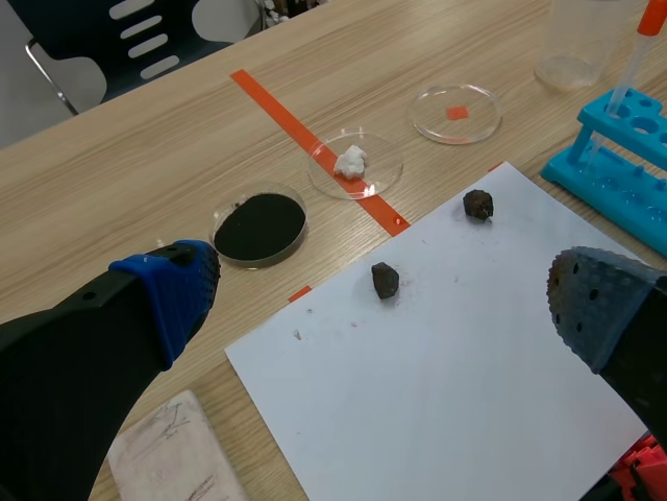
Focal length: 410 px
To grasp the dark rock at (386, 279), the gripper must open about 0.019 m.
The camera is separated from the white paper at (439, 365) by 0.285 m.
